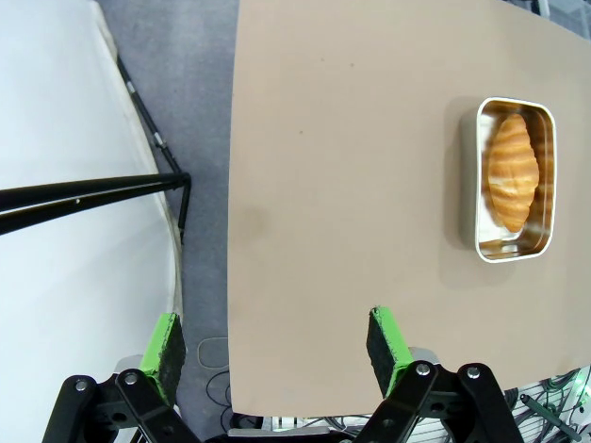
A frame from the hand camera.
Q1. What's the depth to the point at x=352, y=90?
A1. About 0.356 m.

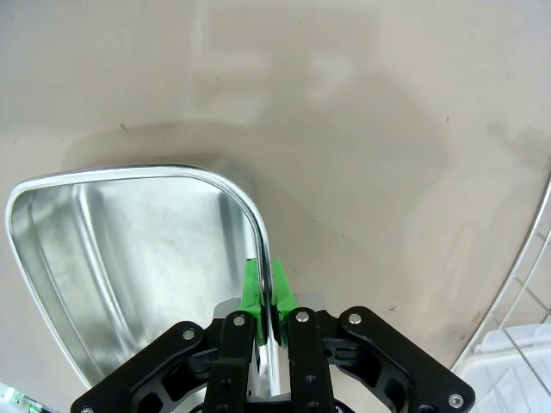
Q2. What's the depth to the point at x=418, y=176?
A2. About 0.155 m.

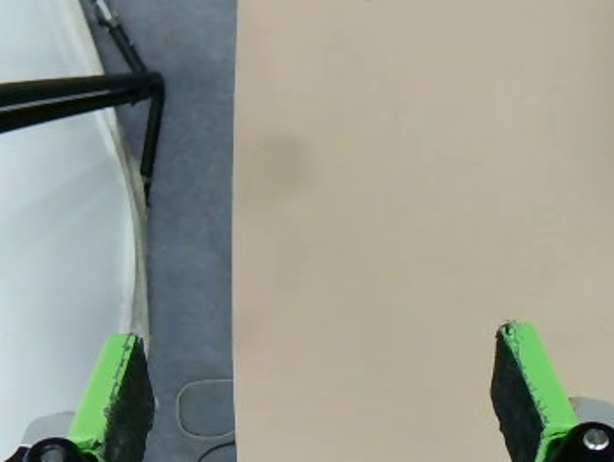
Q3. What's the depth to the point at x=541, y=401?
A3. About 0.108 m.

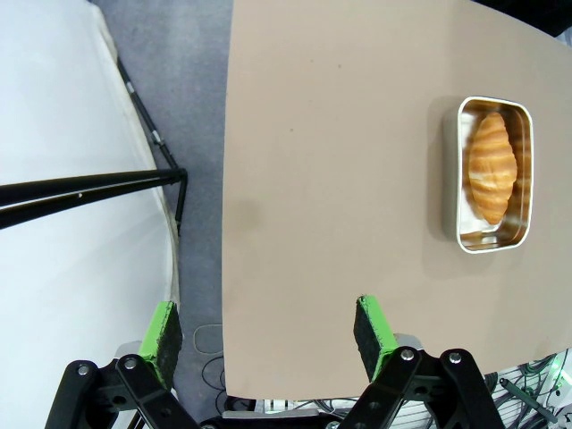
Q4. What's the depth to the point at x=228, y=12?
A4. About 1.061 m.

